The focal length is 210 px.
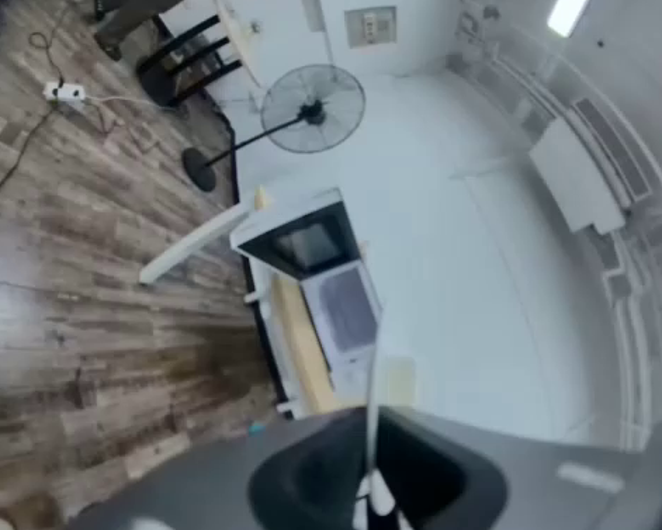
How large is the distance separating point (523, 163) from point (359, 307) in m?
2.254

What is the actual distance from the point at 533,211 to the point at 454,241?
0.872 metres

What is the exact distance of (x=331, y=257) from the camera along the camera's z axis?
68.1cm

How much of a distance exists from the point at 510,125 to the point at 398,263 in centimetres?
211.3

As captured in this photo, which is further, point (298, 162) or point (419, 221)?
point (298, 162)

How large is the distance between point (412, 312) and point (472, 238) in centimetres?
78.3

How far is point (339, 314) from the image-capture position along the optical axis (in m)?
0.731

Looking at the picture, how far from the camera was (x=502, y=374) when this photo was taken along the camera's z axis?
1.097 metres

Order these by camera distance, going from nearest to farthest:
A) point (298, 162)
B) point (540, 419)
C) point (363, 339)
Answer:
point (363, 339)
point (540, 419)
point (298, 162)

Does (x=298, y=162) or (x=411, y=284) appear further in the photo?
(x=298, y=162)

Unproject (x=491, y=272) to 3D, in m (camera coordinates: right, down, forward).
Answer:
(1.208, 0.015, 1.339)

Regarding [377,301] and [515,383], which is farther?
[515,383]

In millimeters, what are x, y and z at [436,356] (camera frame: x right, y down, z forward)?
(729, 631, 1265)

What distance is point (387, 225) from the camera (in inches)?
64.50

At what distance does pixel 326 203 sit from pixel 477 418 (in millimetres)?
1723

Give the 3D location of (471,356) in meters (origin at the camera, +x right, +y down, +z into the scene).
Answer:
(0.990, 0.632, 1.201)

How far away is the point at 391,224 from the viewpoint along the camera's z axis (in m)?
1.633

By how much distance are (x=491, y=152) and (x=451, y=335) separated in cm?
181.1

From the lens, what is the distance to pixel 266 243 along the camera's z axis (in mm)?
489

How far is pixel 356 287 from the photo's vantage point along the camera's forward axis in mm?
739

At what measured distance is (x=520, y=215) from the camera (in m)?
1.399

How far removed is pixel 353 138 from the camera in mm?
1988

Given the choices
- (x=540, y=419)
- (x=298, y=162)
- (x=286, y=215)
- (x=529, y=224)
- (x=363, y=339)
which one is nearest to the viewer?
(x=286, y=215)
